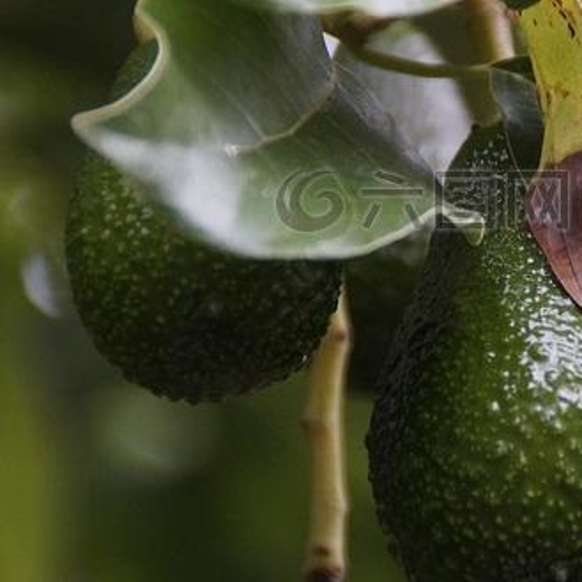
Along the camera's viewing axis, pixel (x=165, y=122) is 47.3 cm out.
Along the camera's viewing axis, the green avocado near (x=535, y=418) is 54.3 cm out.
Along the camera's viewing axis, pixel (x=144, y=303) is 55.5 cm out.
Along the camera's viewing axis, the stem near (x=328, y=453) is 62.9 cm out.
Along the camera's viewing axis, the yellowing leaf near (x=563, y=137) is 55.9 cm out.
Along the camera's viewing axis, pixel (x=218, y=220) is 47.2 cm out.
